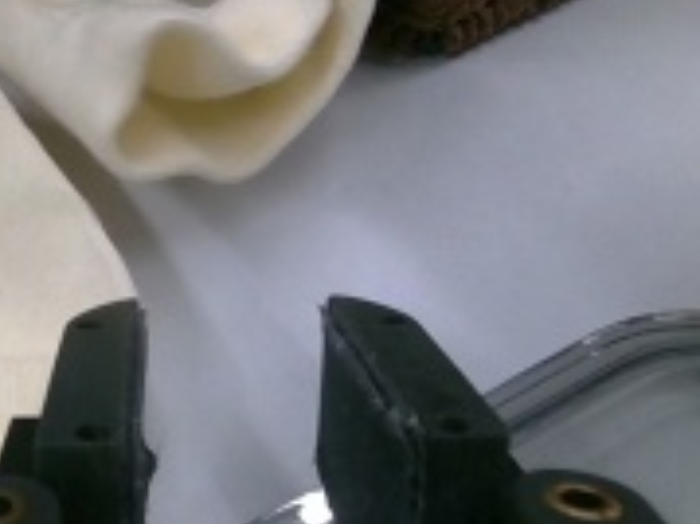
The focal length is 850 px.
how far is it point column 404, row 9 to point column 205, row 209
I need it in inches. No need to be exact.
2 in
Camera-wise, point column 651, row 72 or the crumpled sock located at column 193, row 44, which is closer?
the crumpled sock located at column 193, row 44
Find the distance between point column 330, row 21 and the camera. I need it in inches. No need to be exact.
6 in
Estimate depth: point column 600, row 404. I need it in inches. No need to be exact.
5 in
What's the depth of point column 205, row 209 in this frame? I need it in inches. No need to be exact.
7 in
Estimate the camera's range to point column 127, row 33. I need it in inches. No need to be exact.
5 in
